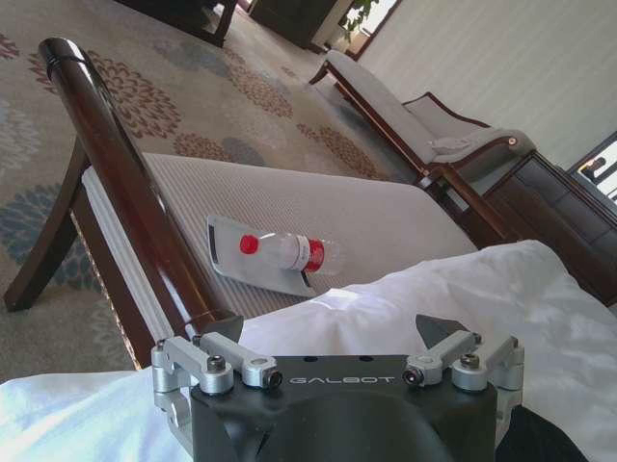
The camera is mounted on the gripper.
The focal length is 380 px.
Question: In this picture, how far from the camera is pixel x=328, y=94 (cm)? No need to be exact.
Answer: 377 centimetres

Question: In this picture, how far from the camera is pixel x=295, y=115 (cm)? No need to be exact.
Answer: 275 centimetres

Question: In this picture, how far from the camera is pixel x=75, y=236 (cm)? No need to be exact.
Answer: 73 centimetres

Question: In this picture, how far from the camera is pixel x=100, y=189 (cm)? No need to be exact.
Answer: 56 centimetres

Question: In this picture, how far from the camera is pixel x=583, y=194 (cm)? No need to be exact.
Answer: 265 centimetres

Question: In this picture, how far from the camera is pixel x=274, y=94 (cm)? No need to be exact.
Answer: 279 centimetres

